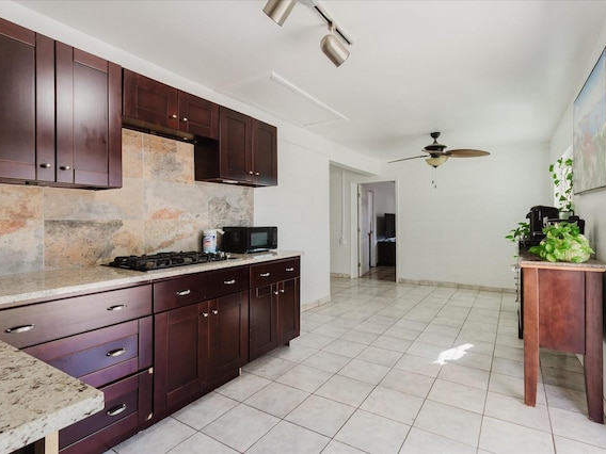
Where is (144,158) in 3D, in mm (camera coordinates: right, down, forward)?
(-1291, -561, 2689)

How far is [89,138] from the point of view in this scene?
6.73 feet

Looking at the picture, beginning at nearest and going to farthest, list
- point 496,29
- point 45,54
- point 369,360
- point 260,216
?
point 45,54, point 496,29, point 369,360, point 260,216

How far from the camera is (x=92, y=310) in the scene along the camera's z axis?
1732 millimetres

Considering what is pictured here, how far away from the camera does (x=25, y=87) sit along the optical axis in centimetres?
178

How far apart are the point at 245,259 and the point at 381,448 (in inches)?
63.0

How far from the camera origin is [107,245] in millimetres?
2451

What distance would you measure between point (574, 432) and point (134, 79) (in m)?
3.62

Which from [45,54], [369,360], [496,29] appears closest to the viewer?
[45,54]

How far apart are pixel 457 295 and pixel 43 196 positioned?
5.72m

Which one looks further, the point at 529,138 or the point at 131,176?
the point at 529,138

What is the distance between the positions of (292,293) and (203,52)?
228cm

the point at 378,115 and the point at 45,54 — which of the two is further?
the point at 378,115

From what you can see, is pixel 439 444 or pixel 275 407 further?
pixel 275 407

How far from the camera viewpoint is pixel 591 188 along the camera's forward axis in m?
2.41

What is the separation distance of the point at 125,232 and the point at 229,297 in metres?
0.96

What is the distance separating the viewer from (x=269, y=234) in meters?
3.43

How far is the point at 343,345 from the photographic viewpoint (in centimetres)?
338

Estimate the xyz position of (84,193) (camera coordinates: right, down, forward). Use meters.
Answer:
(-1.54, -0.24, 2.33)

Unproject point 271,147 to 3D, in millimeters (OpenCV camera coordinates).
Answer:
(-338, -851, 3541)

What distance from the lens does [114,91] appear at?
2.18m

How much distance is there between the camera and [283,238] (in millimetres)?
4170

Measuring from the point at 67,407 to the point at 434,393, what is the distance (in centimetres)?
251
